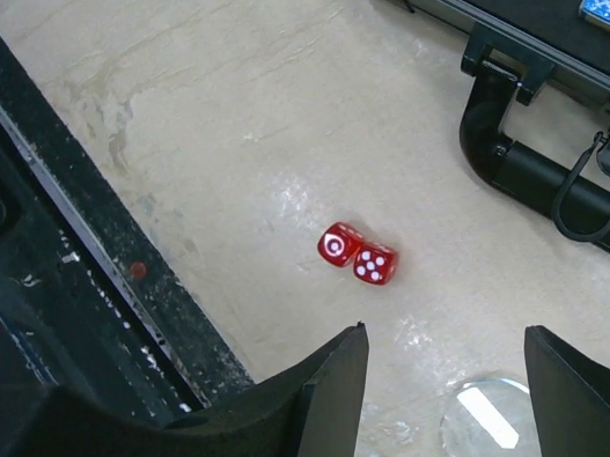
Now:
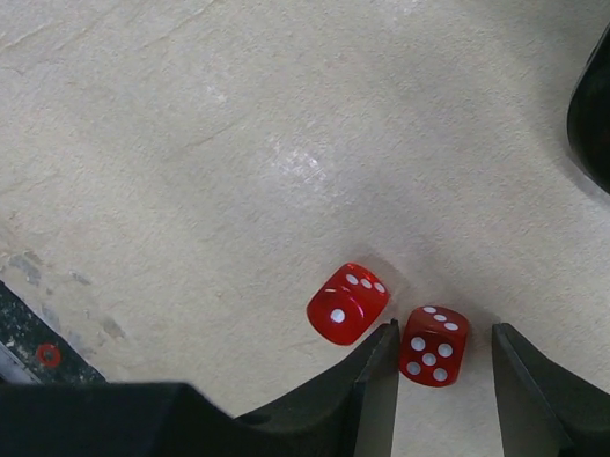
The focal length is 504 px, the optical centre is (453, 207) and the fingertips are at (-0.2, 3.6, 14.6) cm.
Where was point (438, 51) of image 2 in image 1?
[402, 99]
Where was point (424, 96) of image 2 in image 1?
[392, 122]
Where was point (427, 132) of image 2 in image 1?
[391, 142]
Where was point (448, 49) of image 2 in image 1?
[407, 98]
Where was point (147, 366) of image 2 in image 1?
[207, 272]
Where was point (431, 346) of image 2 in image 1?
[372, 258]
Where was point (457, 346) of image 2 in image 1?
[388, 259]
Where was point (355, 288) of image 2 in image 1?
[344, 233]
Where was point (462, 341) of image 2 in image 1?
[391, 258]
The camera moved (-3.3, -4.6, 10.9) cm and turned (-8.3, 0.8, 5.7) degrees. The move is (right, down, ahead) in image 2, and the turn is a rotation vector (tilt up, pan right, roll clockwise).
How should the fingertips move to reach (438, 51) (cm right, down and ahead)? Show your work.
In image 1: (402, 99)
Lens distortion: small
With the camera's turn undone = (402, 99) rotated by (8.3, -0.8, -5.7) degrees = (378, 26)
Shift in x = 378 - 438 = -60 px
Pixels from centre = 378 - 453 = -75 px
Depth = (focal length × move right - pixels from centre × move ahead) / shift = (504 × (-3.3) - (-75) × 10.9) / (-60) = (-1663.2 - (-817.5)) / (-60) = -845.7 / (-60) = 14.1 cm
Right of the camera = (x - centre x) × depth / focal length = (438 - 453) × 14.1 / 504 = -0.4 cm
Down from the camera = (y - centre y) × depth / focal length = (51 - 207) × 14.1 / 504 = -4.4 cm
From the fingertips = (right, down, depth) - fingertips = (-0.4, -4.4, 14.1) - (-0.2, 3.6, 14.6) = (-0.2, -8.0, -0.5) cm
Between the fingers? no
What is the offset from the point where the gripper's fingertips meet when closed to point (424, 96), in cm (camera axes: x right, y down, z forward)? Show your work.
In image 1: (392, 122)
Lens distortion: small
With the camera's turn undone = (392, 122) rotated by (8.3, -0.8, -5.7) degrees = (370, 52)
Shift in x = 370 - 424 = -54 px
Pixels from centre = 370 - 453 = -83 px
Depth = (focal length × move right - pixels from centre × move ahead) / shift = (504 × (-3.3) - (-83) × 10.9) / (-54) = (-1663.2 - (-904.7)) / (-54) = -758.5 / (-54) = 14.0 cm
Right of the camera = (x - centre x) × depth / focal length = (424 - 453) × 14.0 / 504 = -0.8 cm
Down from the camera = (y - centre y) × depth / focal length = (96 - 207) × 14.0 / 504 = -3.1 cm
From the fingertips = (right, down, depth) - fingertips = (-0.8, -3.1, 14.0) - (-0.2, 3.6, 14.6) = (-0.6, -6.7, -0.6) cm
Between the fingers? no
